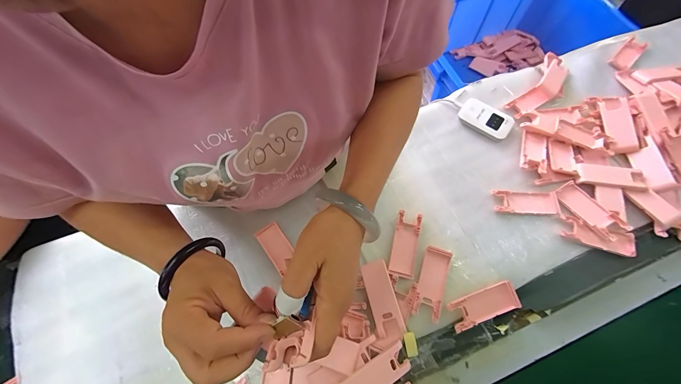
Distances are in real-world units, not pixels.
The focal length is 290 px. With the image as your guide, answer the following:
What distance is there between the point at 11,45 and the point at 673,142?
31.90 inches

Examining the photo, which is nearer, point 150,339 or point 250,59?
point 250,59

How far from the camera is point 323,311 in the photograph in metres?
0.222

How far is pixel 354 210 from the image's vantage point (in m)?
0.253

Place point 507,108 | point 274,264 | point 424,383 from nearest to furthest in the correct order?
point 424,383 → point 274,264 → point 507,108

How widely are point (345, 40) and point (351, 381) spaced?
14.98 inches

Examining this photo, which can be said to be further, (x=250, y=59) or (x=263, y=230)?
(x=263, y=230)

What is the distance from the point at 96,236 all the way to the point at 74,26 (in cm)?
23.9

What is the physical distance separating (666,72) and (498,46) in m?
0.498

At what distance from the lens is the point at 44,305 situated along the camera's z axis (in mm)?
433

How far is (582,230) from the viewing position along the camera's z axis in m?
0.455

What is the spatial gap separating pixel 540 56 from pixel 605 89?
452mm

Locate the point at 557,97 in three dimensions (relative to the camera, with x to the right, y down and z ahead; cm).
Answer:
(43.1, -18.9, 56.9)

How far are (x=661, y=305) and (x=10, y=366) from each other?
949 mm

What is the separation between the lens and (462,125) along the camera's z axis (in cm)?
55.3

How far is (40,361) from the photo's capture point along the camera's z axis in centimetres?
40.1

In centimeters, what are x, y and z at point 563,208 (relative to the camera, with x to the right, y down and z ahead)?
(36.7, 2.7, 47.1)

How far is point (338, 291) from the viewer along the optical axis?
0.223 meters

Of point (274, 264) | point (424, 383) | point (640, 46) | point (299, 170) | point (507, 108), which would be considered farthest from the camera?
point (640, 46)

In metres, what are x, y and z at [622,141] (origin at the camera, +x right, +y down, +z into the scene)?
(0.500, -0.089, 0.507)

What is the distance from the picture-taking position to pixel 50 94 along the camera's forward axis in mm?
173

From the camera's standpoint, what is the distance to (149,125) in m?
0.214

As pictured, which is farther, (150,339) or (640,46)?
(640,46)
